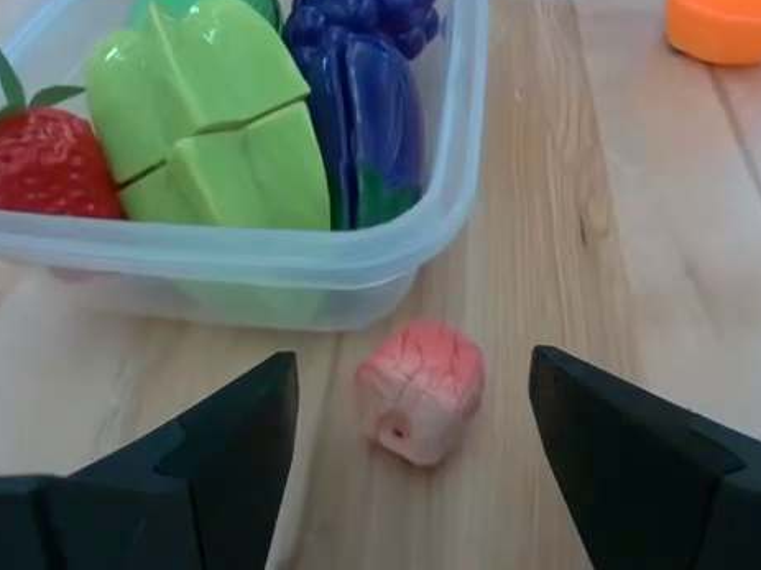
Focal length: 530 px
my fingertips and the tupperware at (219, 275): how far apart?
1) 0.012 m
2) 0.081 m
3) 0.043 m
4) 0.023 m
3
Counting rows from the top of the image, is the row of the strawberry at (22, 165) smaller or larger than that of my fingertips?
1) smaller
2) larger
1
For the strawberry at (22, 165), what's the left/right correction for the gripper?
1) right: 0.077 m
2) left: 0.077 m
2
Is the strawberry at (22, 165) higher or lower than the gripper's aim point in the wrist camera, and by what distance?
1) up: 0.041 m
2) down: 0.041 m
1
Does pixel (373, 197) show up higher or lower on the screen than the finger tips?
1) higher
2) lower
1
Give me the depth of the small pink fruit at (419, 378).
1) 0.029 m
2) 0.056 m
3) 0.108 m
3
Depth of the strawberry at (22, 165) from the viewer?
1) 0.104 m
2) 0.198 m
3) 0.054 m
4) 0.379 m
1
